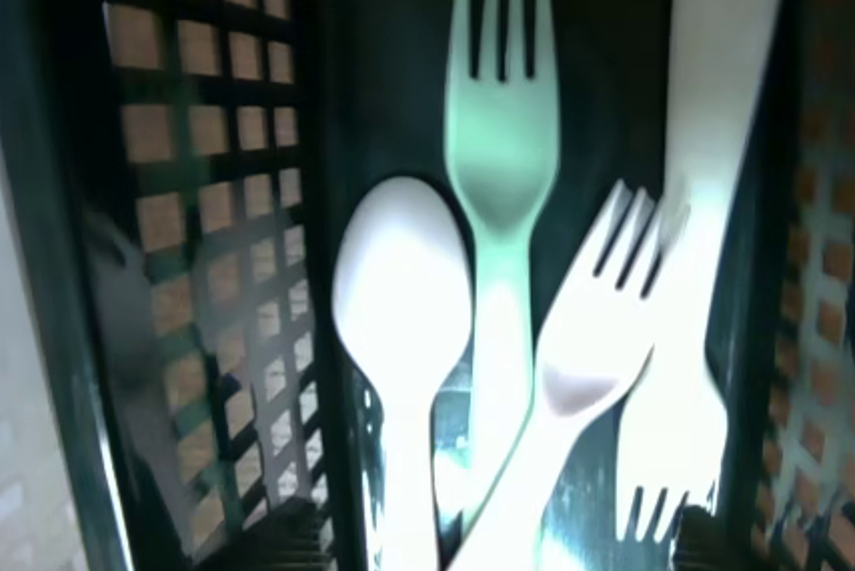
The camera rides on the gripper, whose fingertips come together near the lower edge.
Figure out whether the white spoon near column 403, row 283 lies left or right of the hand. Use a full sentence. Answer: For alignment with the white spoon near column 403, row 283, the direction of travel is left.
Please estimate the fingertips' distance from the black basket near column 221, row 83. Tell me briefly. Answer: The black basket lies roughly 8.6 centimeters from the fingertips.
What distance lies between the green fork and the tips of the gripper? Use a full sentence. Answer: From the end effector fingertips to the green fork it is 9.3 centimeters.
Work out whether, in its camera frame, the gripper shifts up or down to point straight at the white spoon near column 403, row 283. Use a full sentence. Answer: Aiming the end effector at the white spoon near column 403, row 283 requires, in the camera image, a move up.
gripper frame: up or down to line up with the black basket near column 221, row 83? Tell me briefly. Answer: Shift up.
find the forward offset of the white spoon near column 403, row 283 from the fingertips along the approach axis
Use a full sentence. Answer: Ignoring sideways offset, the white spoon near column 403, row 283 is ahead of the fingertips along the tool axis by 6.7 centimeters.
